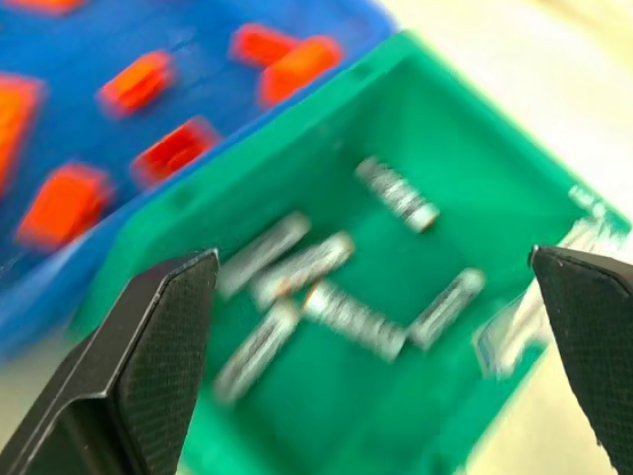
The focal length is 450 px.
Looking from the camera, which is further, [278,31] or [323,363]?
[278,31]

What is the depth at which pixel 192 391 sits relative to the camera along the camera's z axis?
3.17 inches

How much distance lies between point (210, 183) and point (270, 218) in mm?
75

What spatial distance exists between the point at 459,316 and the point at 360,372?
60 millimetres

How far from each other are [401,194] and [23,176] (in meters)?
0.19

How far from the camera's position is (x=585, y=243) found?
0.18m

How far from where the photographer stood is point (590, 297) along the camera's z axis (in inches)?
3.22

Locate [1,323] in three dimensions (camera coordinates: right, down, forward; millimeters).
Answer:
(-92, 25, 128)

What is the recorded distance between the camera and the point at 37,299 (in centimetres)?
13.1

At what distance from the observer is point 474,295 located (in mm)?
238

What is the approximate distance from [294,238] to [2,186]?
139mm

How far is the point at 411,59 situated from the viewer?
0.651ft

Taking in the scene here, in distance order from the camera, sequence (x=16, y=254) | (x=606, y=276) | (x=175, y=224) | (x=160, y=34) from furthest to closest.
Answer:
(x=160, y=34), (x=16, y=254), (x=175, y=224), (x=606, y=276)

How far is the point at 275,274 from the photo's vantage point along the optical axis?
21.9 cm

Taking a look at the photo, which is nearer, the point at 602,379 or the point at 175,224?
the point at 602,379

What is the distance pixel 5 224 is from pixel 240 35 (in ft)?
0.53

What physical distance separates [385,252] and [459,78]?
0.304ft

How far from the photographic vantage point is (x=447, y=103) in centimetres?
20.0

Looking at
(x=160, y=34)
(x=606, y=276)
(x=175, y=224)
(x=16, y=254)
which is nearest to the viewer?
(x=606, y=276)

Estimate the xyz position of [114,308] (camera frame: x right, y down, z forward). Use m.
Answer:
(-0.031, 0.011, 0.068)

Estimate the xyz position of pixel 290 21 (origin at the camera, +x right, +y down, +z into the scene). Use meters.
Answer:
(-0.015, -0.129, 0.266)

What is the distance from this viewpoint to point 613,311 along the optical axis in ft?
0.25
